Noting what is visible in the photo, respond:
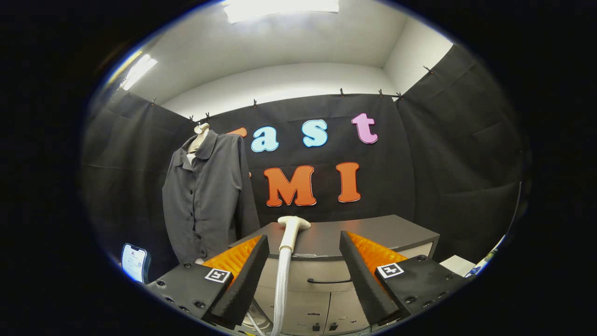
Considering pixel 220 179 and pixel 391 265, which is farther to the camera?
pixel 220 179

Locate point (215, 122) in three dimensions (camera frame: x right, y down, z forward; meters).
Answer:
(-0.994, -0.672, 1.421)

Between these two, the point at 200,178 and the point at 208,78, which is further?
the point at 208,78

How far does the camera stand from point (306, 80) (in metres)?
1.761

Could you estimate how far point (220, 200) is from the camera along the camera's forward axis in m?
0.461

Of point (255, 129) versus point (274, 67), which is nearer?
point (255, 129)

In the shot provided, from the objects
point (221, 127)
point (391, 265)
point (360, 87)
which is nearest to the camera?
point (391, 265)

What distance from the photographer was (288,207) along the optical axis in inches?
45.94

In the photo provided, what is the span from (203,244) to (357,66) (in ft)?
9.713

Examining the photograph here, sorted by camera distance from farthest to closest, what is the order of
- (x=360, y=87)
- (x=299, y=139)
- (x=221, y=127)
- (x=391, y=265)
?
(x=360, y=87), (x=221, y=127), (x=299, y=139), (x=391, y=265)

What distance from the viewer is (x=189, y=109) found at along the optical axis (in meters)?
1.897

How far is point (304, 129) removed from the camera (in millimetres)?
1229

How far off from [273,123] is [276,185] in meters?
0.628

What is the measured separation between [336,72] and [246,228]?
7.961ft

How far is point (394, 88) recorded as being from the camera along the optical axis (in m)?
1.647

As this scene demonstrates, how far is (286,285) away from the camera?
0.231m

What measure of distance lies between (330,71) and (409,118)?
1479 millimetres

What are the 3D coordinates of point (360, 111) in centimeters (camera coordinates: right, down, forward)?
(50.3, -64.0, 118.7)

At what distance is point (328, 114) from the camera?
121.9 cm

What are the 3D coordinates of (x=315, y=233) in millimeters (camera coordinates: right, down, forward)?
(42, 239, 503)

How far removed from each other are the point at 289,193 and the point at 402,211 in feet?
3.084

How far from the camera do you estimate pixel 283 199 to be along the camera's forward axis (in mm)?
1179

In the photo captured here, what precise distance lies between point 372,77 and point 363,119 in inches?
54.12
